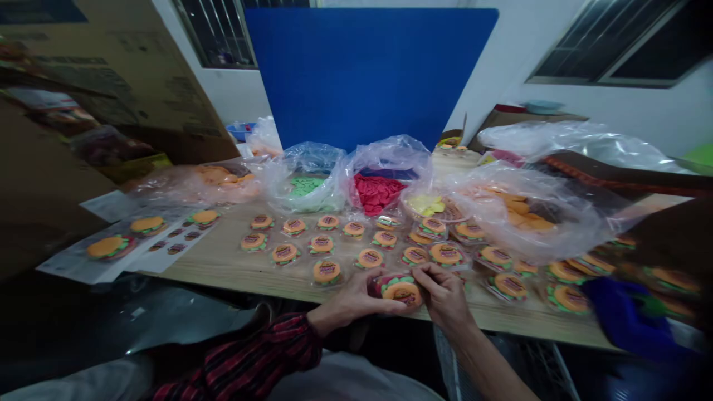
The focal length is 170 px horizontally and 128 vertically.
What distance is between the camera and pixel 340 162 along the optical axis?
539 mm

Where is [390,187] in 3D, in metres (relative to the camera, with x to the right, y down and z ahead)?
(0.151, -0.059, 0.632)

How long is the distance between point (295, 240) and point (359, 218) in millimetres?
211

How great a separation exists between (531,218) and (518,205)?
69mm

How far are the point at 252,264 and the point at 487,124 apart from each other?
2.072 m

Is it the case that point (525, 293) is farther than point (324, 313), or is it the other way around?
point (525, 293)

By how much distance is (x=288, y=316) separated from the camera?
0.247 meters

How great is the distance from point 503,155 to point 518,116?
1.059 meters

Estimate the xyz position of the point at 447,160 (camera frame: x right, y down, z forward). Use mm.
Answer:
(635, -336, 1122)

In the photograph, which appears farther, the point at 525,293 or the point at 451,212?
the point at 451,212

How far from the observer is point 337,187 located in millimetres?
548

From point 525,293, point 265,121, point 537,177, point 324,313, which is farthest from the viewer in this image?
point 265,121

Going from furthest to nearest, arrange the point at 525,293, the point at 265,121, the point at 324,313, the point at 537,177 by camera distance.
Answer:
the point at 265,121, the point at 537,177, the point at 525,293, the point at 324,313

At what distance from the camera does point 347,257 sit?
45.2 cm

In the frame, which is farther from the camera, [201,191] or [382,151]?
[201,191]

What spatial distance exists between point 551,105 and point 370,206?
201.8 centimetres

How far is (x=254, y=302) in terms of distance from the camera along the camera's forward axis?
94.2cm

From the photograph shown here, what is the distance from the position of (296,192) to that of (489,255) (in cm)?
62.8

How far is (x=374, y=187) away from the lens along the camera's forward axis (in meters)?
0.601

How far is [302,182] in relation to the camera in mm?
724

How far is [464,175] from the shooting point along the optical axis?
24.16 inches

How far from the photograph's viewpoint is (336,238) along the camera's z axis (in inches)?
19.37

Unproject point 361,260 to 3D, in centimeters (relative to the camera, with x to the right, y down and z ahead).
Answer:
(3.0, 18.7, 41.2)
